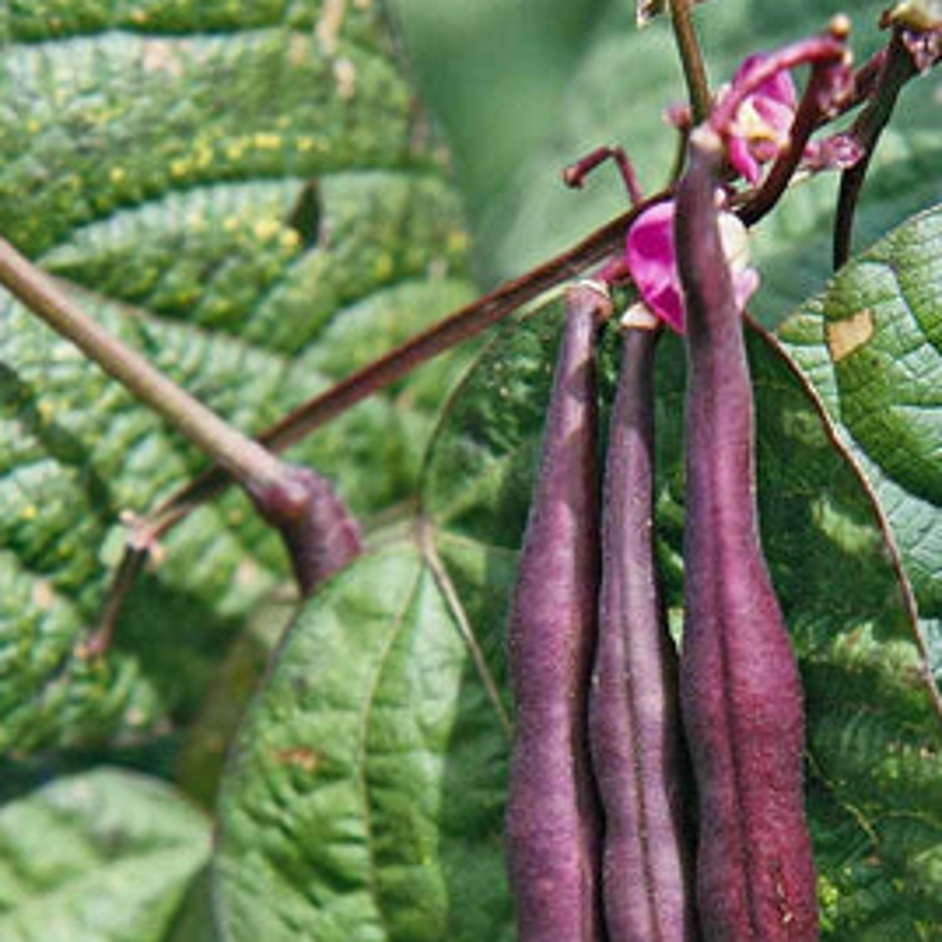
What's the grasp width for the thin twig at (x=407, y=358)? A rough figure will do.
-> 3 mm
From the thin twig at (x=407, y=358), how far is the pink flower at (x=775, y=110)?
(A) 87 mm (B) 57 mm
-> B
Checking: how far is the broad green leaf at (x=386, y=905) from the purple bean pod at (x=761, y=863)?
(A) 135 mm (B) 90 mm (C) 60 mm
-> C
